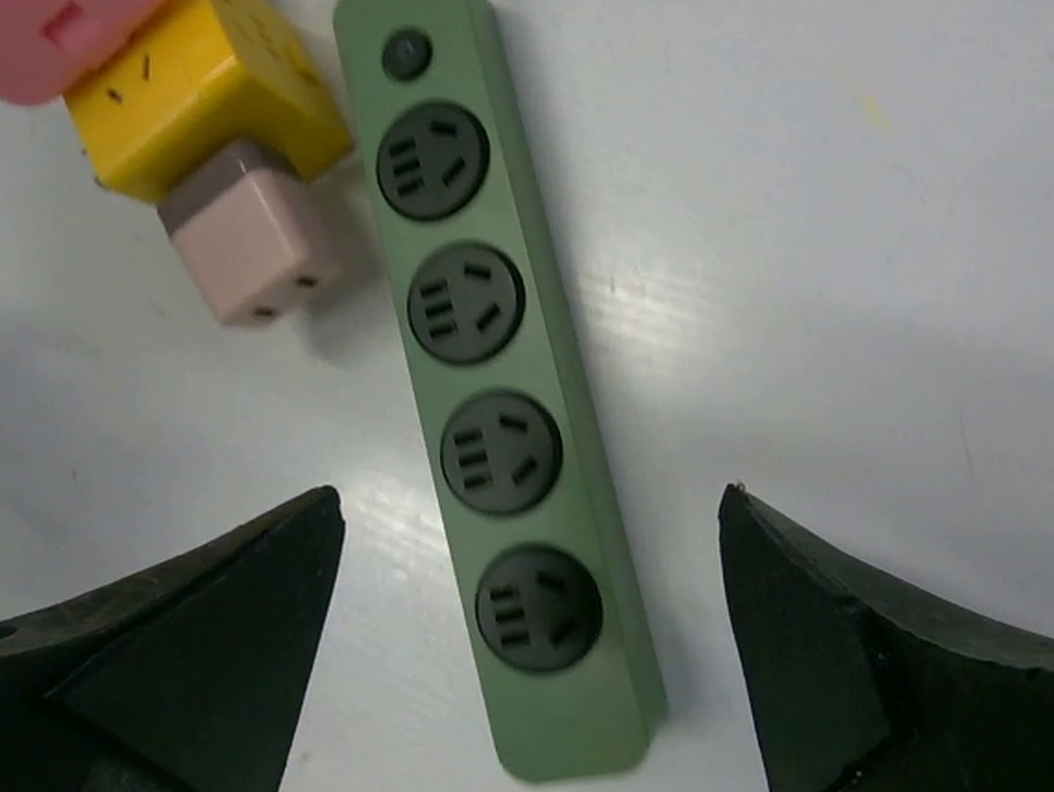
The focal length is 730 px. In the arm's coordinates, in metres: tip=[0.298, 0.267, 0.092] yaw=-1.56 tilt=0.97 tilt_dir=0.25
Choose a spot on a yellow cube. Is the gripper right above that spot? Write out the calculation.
Yellow cube: pixel (215, 71)
Where the gripper would land: (603, 494)
Gap right in the image ≈ -0.101 m
Gap up in the image ≈ 0.119 m
Image right, in the arm's axes = (cos(yaw), sin(yaw)) = (cos(-1.56), sin(-1.56)) = (0.011, -1.000)
Image up, in the arm's axes = (-sin(yaw), cos(yaw)) = (1.000, 0.011)
Move = gap right · image right + gap up · image up = -0.101 · (0.011, -1.000) + 0.119 · (1.000, 0.011) = (0.118, 0.102) m
Goal = tip + move = (0.298, 0.267) + (0.118, 0.102) = (0.416, 0.369) m
Length of the move = √(0.118² + 0.102²) = 0.156 m
Lined up (within 0.02 m)? 0.156 ≥ 0.02, so no
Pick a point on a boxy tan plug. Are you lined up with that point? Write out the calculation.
Boxy tan plug: pixel (252, 237)
Where the gripper would land: (603, 494)
Gap right in the image ≈ -0.100 m
Gap up in the image ≈ 0.075 m
Image right, in the arm's axes = (cos(yaw), sin(yaw)) = (cos(-1.56), sin(-1.56)) = (0.011, -1.000)
Image up, in the arm's axes = (-sin(yaw), cos(yaw)) = (1.000, 0.011)
Move = gap right · image right + gap up · image up = -0.100 · (0.011, -1.000) + 0.075 · (1.000, 0.011) = (0.074, 0.101) m
Goal = tip + move = (0.298, 0.267) + (0.074, 0.101) = (0.372, 0.368) m
Length of the move = √(0.074² + 0.101²) = 0.125 m
Lined up (within 0.02 m)? 0.125 ≥ 0.02, so no
